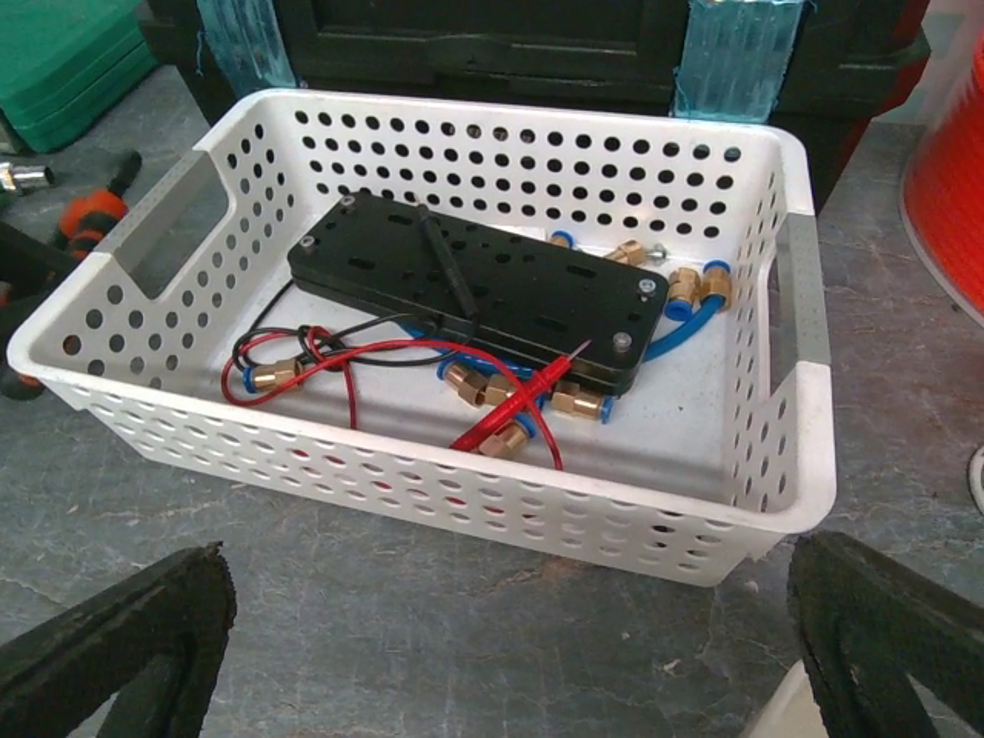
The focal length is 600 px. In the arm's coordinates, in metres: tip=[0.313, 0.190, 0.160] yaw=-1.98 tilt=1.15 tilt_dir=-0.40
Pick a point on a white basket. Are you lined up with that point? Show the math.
White basket: at (709, 465)
Spot straight below the gripper: (511, 723)
Error right in the image ≈ 0.090 m
Error up in the image ≈ 0.099 m
Image right, in the arm's axes = (cos(yaw), sin(yaw)) = (cos(-1.98), sin(-1.98)) = (-0.398, -0.917)
Image up, in the arm's axes = (-sin(yaw), cos(yaw)) = (0.917, -0.398)
Move = error right * image right + error up * image up = 0.090 * (-0.398, -0.917) + 0.099 * (0.917, -0.398) = (0.055, -0.122) m
Target = tip + move = (0.313, 0.190) + (0.055, -0.122) = (0.368, 0.068) m
Distance to move = sqrt(0.055^2 + (-0.122)^2) = 0.134 m
Lined up (within 0.02 m)? 0.134 >= 0.02, so no
